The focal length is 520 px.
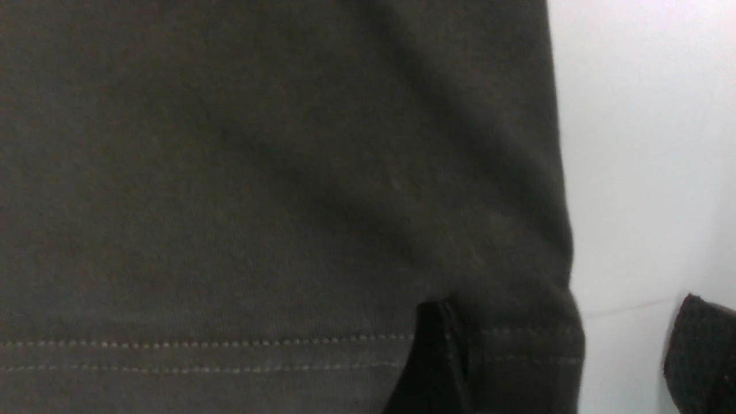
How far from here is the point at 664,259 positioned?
12.7cm

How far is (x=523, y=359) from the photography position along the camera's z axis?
12.5cm

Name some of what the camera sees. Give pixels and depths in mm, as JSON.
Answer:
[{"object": "shirt", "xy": [230, 173], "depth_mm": 121}, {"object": "bare desktop", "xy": [632, 144], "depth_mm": 120}]

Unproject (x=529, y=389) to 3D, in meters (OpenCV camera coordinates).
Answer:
(0.038, 0.042, 0.124)

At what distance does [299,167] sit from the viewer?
0.121m

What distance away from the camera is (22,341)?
0.134 m

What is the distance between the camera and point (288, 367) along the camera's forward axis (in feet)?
0.423

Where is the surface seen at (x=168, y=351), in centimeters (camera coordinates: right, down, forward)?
(-5.1, 3.5, 13.2)

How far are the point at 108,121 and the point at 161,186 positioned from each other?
1.9cm

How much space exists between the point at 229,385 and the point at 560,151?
0.322 ft

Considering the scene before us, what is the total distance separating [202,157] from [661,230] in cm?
11.0

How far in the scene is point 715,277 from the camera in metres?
0.128

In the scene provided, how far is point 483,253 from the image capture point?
12.2 centimetres

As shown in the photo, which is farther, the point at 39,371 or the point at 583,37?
the point at 39,371

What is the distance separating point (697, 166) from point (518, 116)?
1.75 inches

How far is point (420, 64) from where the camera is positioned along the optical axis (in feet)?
0.367
